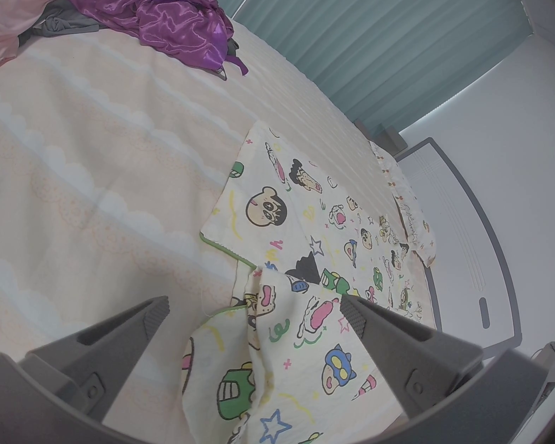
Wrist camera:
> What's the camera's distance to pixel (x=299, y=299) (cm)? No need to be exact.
Approximately 14cm.
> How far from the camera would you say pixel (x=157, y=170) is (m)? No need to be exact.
That's 0.12m.
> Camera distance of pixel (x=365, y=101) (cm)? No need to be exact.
129cm or so.
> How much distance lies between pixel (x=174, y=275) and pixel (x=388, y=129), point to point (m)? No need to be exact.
That's roughly 1.93m.
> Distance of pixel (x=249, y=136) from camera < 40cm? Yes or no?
yes
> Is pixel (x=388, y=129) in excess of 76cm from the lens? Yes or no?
yes
